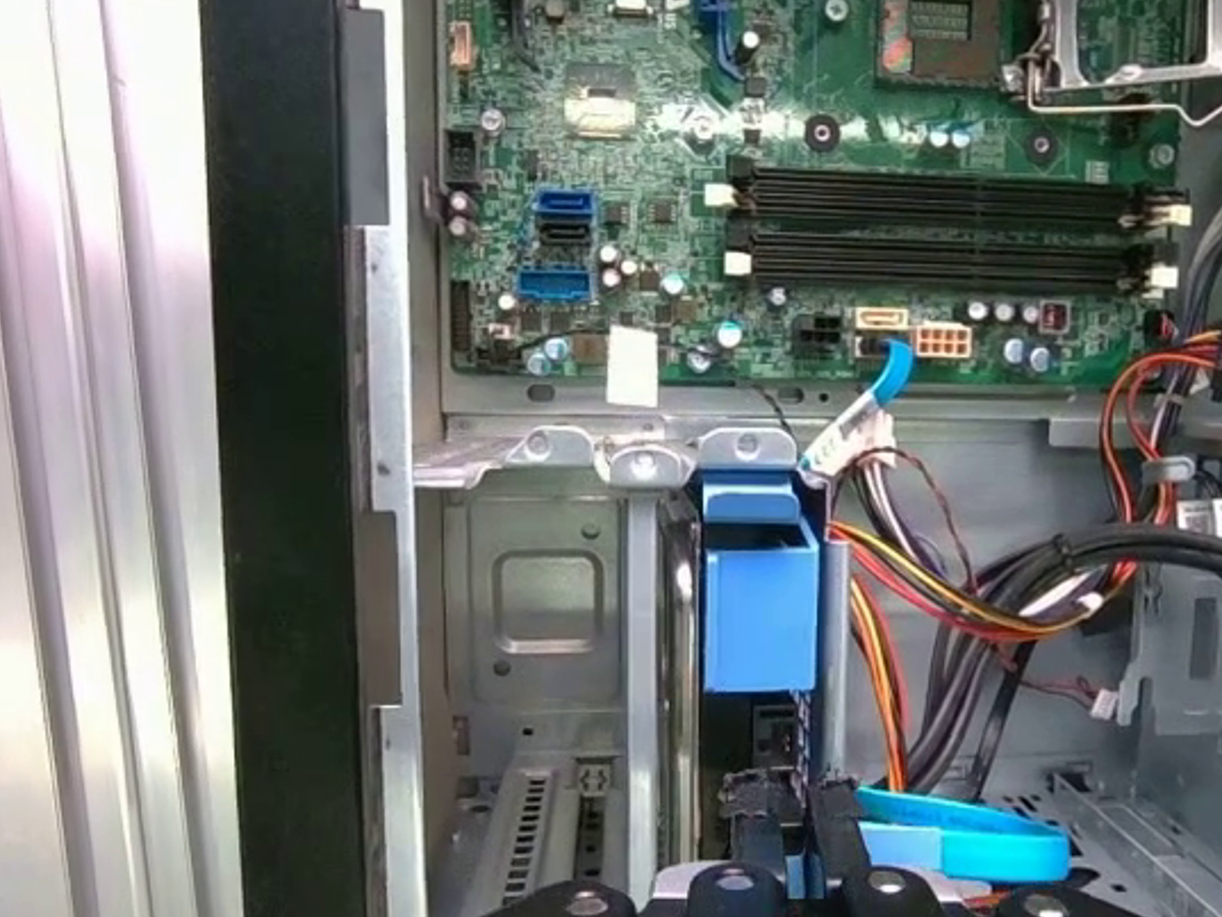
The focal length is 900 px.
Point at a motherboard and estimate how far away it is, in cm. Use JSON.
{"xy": [754, 149], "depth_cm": 29.8}
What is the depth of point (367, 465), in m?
0.14
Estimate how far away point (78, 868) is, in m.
0.31
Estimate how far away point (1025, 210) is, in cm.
30.6
